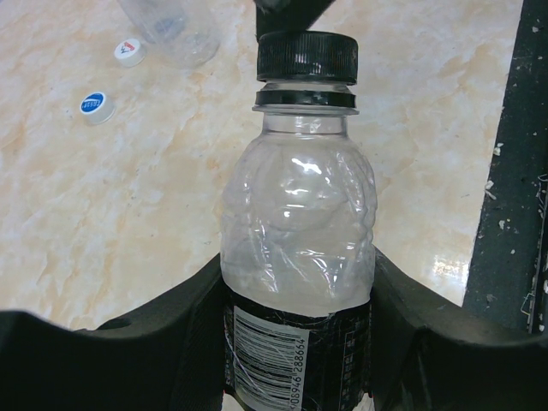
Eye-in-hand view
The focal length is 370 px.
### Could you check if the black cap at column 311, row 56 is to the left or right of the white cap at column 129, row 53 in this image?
Right.

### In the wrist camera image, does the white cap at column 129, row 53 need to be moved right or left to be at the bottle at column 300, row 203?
Right.

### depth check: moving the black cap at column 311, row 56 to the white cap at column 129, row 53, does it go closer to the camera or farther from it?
Farther.

